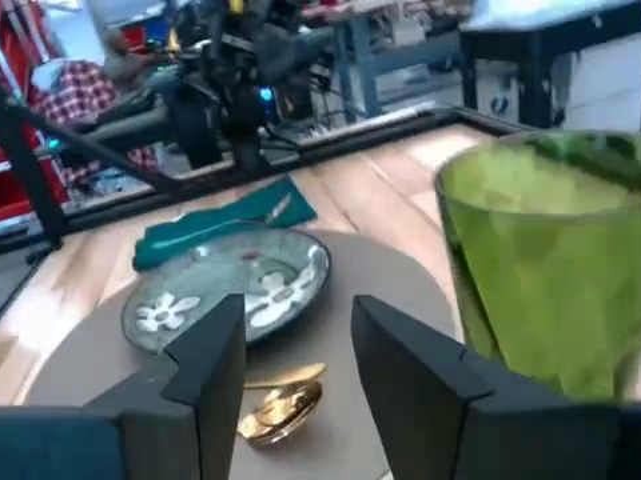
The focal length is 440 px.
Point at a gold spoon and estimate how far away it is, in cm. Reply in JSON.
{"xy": [274, 420], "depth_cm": 27.5}
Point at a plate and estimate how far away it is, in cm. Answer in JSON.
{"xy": [262, 264], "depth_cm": 48.0}
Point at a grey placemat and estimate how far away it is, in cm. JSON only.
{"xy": [334, 451], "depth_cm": 25.9}
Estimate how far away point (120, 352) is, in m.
0.404
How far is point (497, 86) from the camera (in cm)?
188.6
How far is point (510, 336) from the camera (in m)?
0.177
